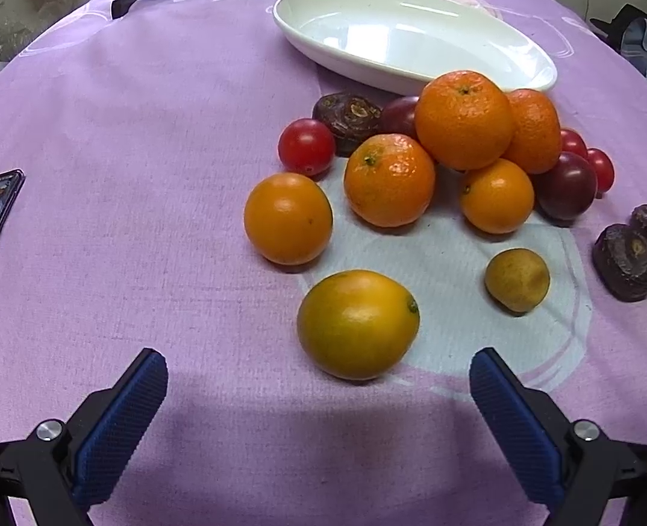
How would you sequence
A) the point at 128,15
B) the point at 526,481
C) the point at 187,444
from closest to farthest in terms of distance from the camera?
the point at 526,481 < the point at 187,444 < the point at 128,15

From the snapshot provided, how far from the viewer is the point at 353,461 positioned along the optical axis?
11.5cm

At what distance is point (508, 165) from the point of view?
0.503ft

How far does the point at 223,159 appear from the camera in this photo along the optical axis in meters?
0.197

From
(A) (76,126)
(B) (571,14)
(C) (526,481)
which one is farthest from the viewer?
(B) (571,14)

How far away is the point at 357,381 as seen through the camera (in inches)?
5.21

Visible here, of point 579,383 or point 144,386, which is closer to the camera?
point 144,386

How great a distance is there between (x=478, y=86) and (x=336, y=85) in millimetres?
132

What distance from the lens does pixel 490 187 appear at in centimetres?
15.2

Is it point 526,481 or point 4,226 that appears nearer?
point 526,481

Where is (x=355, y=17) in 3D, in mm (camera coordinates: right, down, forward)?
(34, -249, 316)

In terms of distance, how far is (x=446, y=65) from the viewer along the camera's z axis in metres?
0.270

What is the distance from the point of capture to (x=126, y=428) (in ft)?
0.261

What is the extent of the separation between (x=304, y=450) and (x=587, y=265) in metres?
0.170

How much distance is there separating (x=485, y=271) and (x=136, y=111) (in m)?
0.245

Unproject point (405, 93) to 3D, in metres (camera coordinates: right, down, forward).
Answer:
(0.053, -0.108, 0.216)

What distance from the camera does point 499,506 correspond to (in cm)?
10.3

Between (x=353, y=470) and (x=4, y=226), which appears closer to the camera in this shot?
(x=353, y=470)

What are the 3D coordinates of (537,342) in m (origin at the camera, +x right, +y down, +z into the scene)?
(0.094, 0.036, 0.141)

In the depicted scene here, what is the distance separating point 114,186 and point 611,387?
278 millimetres

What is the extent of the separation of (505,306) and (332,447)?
9.6cm

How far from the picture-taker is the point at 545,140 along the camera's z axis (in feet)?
0.480

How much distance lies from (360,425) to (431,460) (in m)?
0.029
